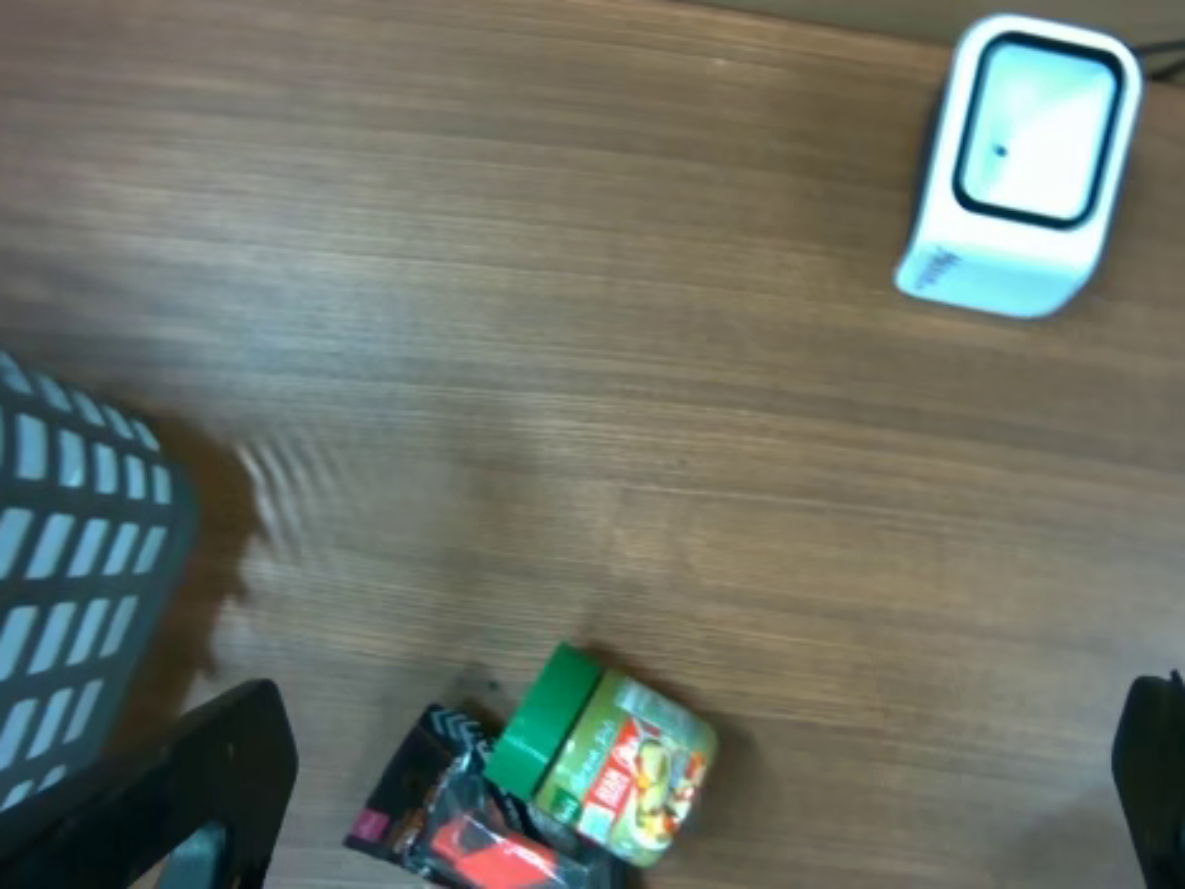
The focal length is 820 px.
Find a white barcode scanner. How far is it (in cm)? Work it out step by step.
Position in the image: (1041, 100)
Edges: (932, 145), (1116, 192)
Apparent span = √((1116 − 932)² + (192 − 145)²) = 190 px
True span ≈ 9.1 cm
Distance = focal length × true span ÷ apparent span = 820 × 9.1 ÷ 190 = 39.3 cm
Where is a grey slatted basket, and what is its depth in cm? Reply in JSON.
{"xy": [44, 500], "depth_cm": 27.5}
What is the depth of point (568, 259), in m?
0.443
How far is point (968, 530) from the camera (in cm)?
42.9
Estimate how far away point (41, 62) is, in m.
0.446
